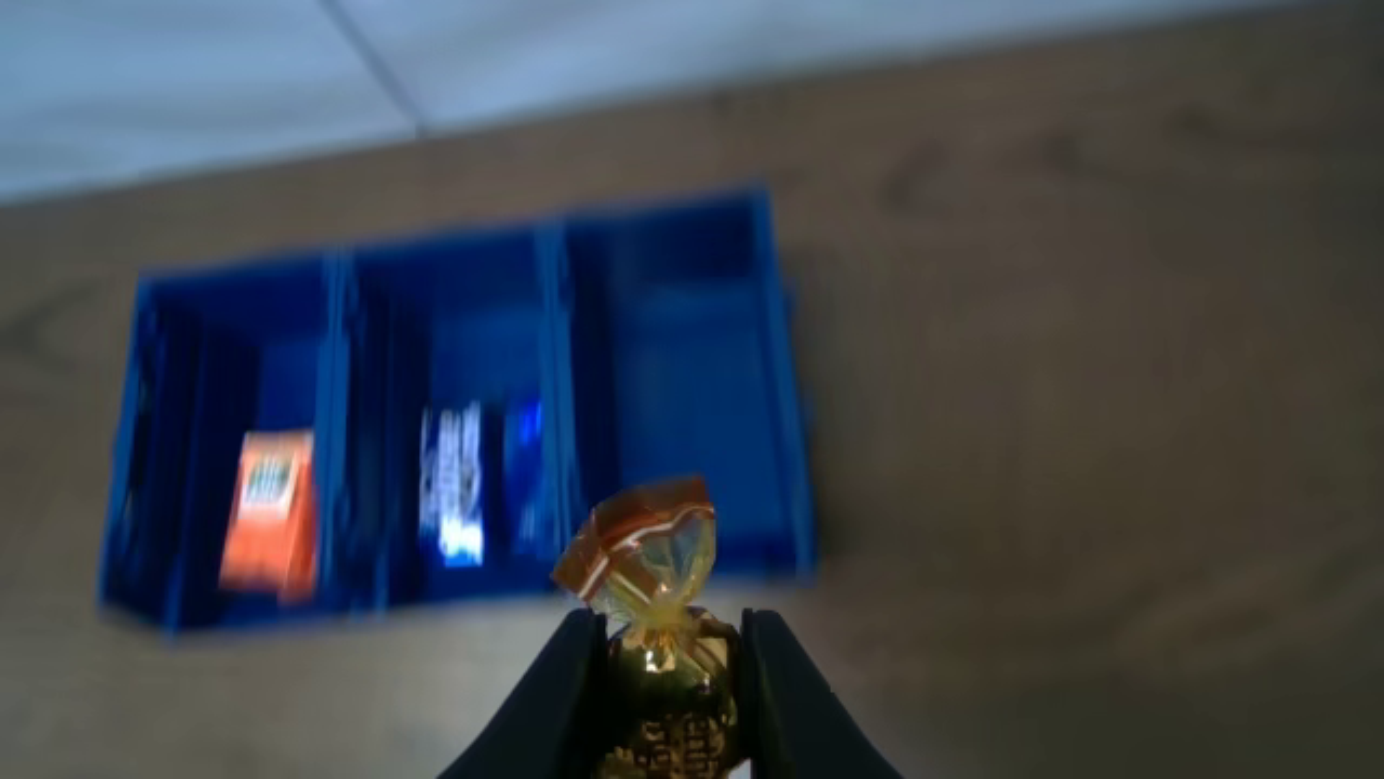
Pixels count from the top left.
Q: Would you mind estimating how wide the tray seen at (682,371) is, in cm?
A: Around 16.8 cm
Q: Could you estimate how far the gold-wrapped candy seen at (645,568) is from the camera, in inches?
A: Around 3.2 in
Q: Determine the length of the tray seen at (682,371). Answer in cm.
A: Around 29.0 cm
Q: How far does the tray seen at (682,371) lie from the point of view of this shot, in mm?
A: Around 374 mm
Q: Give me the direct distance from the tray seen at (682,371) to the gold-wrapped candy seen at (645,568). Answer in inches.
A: Around 11.6 in
